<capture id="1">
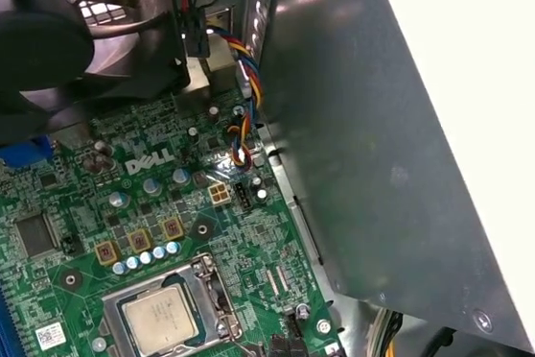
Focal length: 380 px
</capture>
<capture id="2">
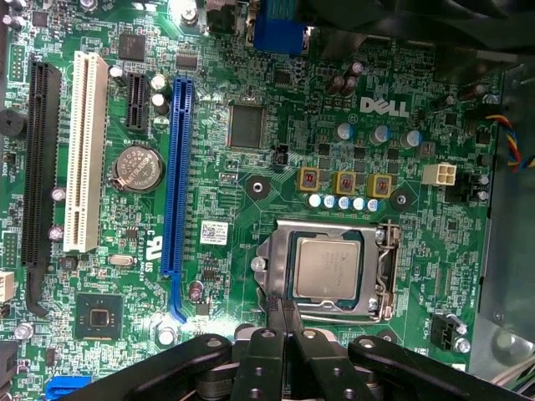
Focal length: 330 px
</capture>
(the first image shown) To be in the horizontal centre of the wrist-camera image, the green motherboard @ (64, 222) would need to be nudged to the right.
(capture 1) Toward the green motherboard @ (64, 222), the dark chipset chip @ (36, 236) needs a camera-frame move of 1.3 centimeters to the right, 0.8 centimeters up and 0.4 centimeters forward.
